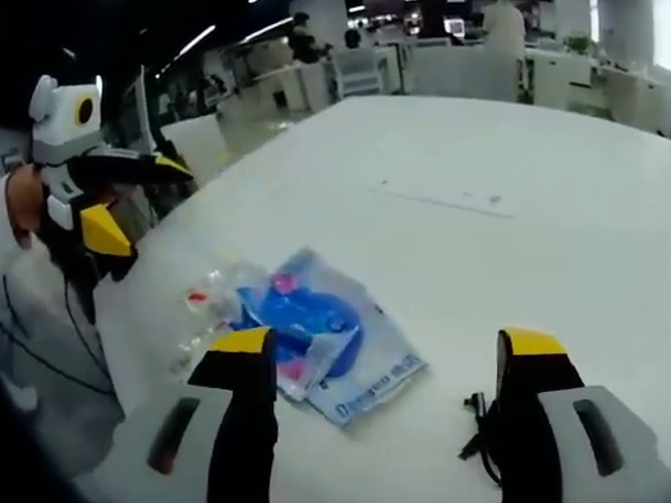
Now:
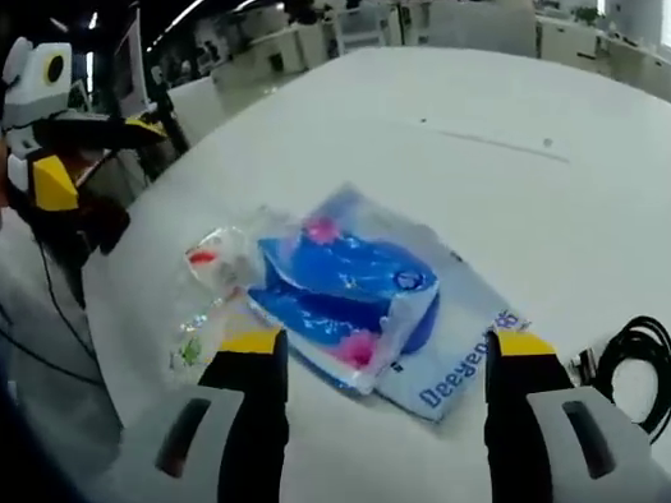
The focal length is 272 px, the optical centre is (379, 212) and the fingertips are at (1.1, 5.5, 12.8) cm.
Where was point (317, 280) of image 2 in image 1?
[276, 320]
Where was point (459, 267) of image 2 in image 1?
[379, 317]
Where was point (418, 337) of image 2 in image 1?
[340, 366]
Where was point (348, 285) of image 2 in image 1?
[296, 325]
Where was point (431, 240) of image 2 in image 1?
[362, 295]
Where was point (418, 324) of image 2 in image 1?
[338, 357]
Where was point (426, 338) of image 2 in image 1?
[348, 367]
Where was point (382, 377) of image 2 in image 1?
[310, 391]
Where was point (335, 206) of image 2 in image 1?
[296, 264]
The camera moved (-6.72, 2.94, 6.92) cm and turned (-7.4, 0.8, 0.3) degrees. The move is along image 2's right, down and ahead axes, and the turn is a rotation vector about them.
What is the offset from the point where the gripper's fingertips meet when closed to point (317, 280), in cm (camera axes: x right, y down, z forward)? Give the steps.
Match in image 1: (276, 320)
Lens distortion: too large to triangulate
Depth ≈ 20.2 cm
Right of the camera ≈ -4.8 cm
Down from the camera ≈ 5.3 cm
Offset = (right, down, depth) − fingertips = (-4.8, 5.3, 20.2) − (1.1, 5.5, 12.8) = (-5.9, -0.2, 7.4) cm
Would closing now pinch that exact spot? no
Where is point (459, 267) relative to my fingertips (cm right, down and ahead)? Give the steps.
Match in image 1: (379, 317)
Lens distortion: small
With the camera's turn undone = (379, 317) rotated by (7.4, -0.8, -0.3) degrees = (376, 278)
Disparity in x = 376 − 459 = -83 px
Pixels from centre = 376 − 379 = -3 px
Depth = (focal length × move right − pixels from centre × move ahead) ÷ disparity = (272 × (-6.72) − (-3) × 6.92) ÷ (-83) = (-1827.84 − (-20.76)) ÷ (-83) = -1807.08 ÷ (-83) = 21.8 cm
Right of the camera ≈ 6.7 cm
Down from the camera ≈ 4.6 cm
Offset = (right, down, depth) − fingertips = (6.7, 4.6, 21.8) − (1.1, 5.5, 12.8) = (5.6, -0.9, 9.0) cm
Would closing now pinch that exact spot? no
